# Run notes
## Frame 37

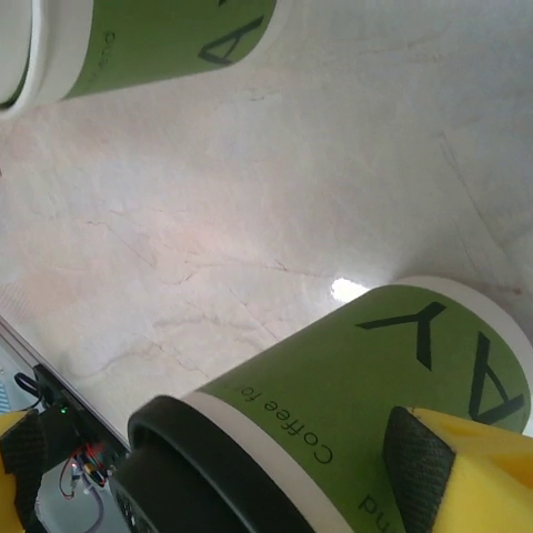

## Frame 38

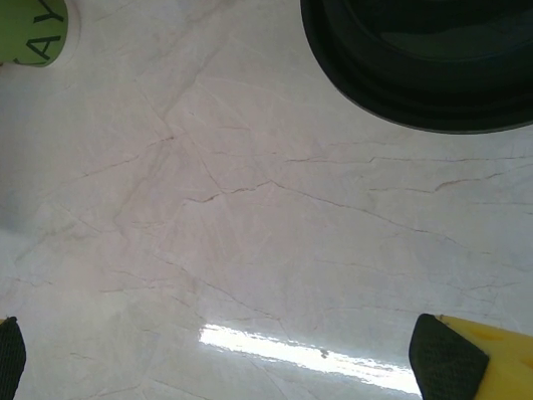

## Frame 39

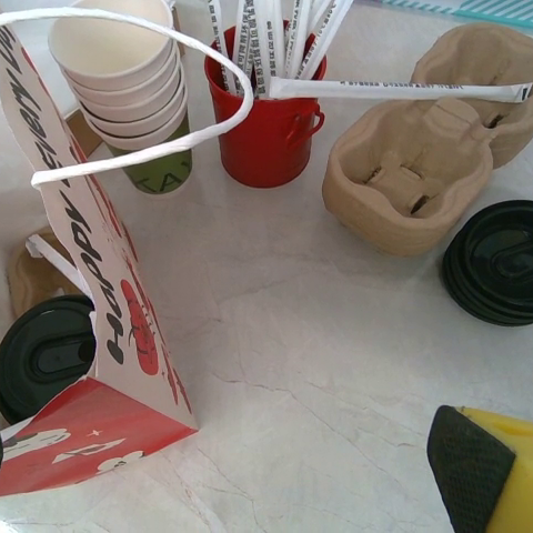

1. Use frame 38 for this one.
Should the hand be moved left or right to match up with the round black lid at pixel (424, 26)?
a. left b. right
b.
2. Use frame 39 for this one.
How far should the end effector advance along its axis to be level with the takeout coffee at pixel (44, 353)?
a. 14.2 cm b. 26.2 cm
a.
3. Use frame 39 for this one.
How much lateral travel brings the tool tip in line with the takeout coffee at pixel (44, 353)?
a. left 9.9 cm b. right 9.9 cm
a.
